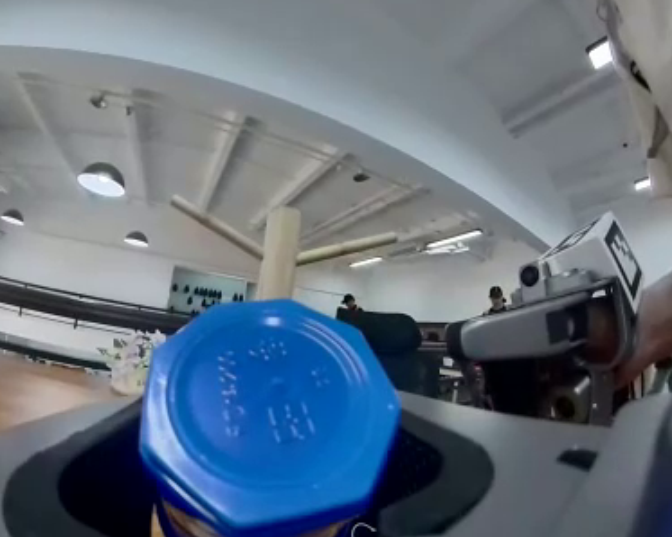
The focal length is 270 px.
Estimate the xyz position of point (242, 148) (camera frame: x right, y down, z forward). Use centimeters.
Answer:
(-140.7, -192.9, 389.6)

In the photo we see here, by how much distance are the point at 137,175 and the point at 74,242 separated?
8.753 ft

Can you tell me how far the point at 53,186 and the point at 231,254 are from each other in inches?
184.29

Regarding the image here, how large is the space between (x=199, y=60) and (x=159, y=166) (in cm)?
394.4

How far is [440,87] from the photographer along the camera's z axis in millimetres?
2234

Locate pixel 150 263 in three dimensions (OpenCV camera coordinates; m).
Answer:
(-4.337, -0.059, 5.415)

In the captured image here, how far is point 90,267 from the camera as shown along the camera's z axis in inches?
179.14

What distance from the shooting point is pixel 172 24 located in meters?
0.944

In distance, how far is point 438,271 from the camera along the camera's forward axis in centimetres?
656.4

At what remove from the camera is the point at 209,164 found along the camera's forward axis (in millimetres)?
4155

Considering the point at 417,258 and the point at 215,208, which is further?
the point at 417,258

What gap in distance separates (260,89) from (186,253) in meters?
5.776

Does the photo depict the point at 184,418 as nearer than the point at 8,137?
Yes

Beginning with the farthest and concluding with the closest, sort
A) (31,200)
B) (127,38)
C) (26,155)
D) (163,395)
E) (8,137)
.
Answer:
(31,200) > (26,155) > (8,137) > (127,38) > (163,395)

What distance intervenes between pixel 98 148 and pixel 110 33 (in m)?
3.674

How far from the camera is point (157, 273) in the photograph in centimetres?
551.9

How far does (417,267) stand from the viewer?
6.991 meters

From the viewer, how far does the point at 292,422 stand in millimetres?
67

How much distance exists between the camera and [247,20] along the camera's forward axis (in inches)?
47.99

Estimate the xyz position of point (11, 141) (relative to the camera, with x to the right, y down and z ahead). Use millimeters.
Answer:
(-5281, -2199, 2148)

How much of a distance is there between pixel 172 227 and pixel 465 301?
6.888m

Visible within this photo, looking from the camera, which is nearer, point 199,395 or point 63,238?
point 199,395

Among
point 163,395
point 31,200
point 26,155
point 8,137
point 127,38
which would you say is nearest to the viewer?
point 163,395
